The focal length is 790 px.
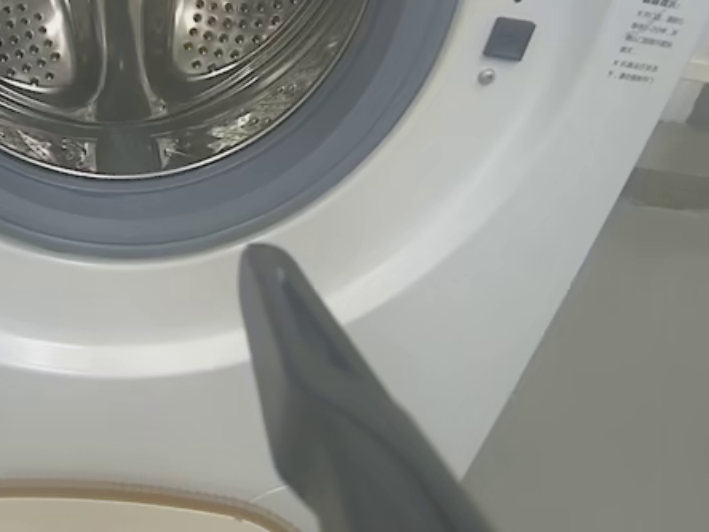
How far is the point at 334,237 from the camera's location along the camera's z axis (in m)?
0.479

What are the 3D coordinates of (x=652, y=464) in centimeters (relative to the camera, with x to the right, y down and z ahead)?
(27.6, 18.7, 92.6)

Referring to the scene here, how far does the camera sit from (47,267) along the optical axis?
1.428ft

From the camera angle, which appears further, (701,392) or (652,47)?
(701,392)

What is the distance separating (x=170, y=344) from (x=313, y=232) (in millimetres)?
114

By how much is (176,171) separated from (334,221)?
9.5cm

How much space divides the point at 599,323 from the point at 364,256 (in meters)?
0.679

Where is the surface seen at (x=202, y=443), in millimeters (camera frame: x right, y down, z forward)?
(-99, 116, 532)

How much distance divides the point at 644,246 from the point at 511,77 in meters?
0.924

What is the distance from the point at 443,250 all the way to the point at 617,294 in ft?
2.455

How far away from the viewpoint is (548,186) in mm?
472

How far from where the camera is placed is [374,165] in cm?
45.7

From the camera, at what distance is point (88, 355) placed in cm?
47.4

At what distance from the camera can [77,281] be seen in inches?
17.68

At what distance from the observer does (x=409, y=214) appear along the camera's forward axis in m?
0.482

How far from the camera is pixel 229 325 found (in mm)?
499

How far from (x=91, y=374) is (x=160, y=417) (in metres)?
0.057

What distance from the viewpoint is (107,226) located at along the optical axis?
434mm

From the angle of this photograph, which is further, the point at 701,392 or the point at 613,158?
the point at 701,392

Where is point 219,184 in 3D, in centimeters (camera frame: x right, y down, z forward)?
(-7.4, -4.4, 44.8)
